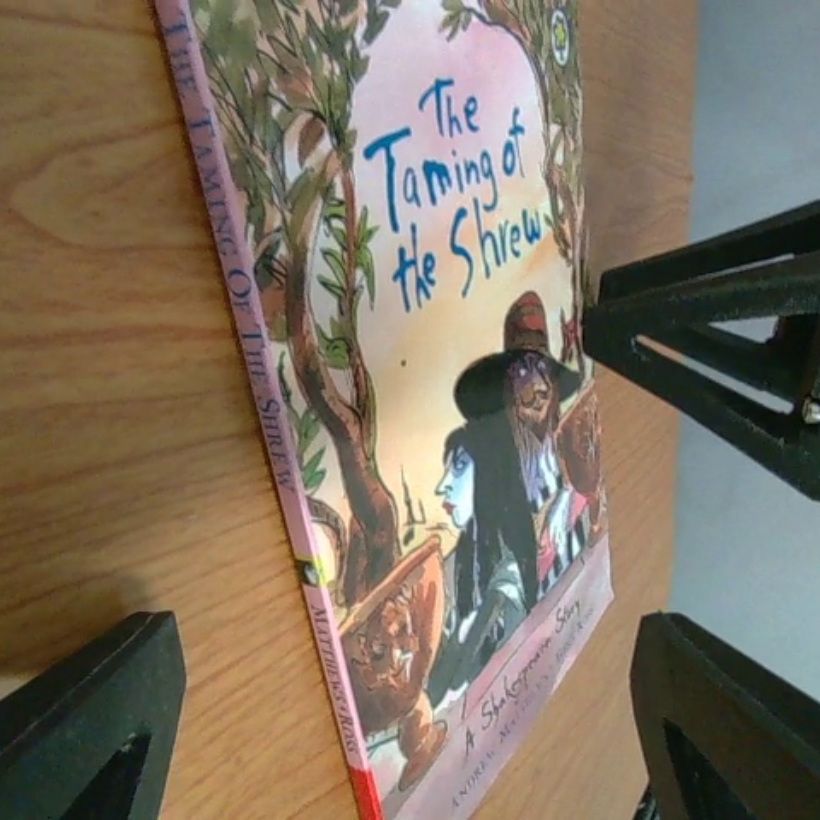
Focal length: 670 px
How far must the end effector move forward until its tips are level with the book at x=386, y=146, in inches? 2.5 in.
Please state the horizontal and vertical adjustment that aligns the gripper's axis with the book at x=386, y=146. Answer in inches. 0.2 in left, then 2.5 in up.
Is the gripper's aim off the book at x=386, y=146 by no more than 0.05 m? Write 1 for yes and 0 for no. 0
